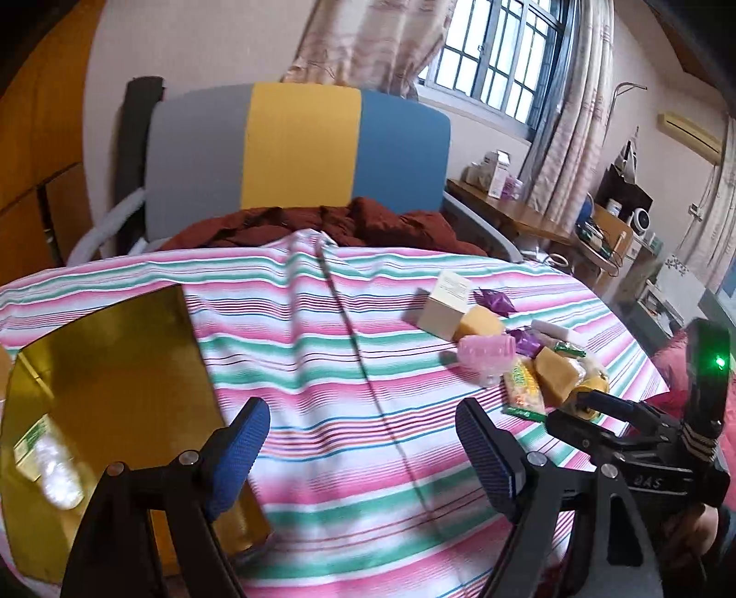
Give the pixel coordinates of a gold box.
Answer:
(106, 368)

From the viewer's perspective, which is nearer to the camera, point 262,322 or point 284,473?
point 284,473

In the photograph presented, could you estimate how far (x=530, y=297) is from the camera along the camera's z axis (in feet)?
1.636

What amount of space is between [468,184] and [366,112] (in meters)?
0.689

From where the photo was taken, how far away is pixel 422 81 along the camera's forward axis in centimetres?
94.7

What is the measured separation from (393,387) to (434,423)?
5.6 cm

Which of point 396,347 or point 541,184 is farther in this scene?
point 541,184

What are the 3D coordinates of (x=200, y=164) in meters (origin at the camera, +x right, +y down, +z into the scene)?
(-0.520, -0.507, 0.703)

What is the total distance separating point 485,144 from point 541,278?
1020 millimetres

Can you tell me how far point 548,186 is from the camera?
121.2 centimetres

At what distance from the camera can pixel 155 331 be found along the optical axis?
26.9 cm

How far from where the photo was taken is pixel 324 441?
0.221 metres

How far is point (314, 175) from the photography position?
82.8 cm

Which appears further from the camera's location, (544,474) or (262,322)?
(262,322)

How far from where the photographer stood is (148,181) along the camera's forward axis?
66.7 centimetres

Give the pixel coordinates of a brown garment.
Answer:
(322, 226)

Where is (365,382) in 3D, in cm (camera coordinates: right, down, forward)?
(0.4, 6.0, 27.8)

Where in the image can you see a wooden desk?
(529,216)

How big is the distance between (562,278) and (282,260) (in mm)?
718

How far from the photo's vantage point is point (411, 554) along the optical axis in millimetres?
156
